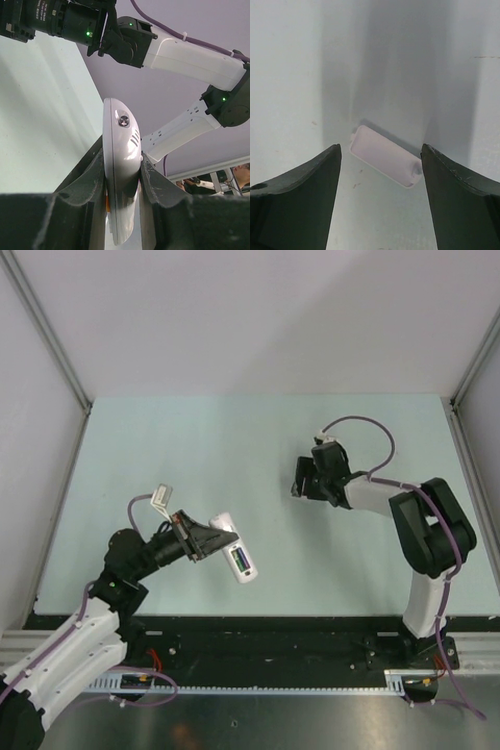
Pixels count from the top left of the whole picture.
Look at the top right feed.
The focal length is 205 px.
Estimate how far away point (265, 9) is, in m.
0.179
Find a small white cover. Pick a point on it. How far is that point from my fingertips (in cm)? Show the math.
Where the fingertips would meet: at (380, 149), depth ≈ 14.9 cm
Small white cover: at (384, 162), depth ≈ 16.9 cm
Forward = object depth - fingertip depth = 16.9 - 14.9 = 2.0 cm
Right of the fingertips ≈ 0.3 cm
Down from the fingertips ≈ 1.3 cm
Straight-line distance = √(forward² + right² + down²) = √(2.0² + 0.3² + 1.3²) = 2.4 cm
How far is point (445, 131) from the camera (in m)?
0.150
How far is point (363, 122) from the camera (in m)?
0.169
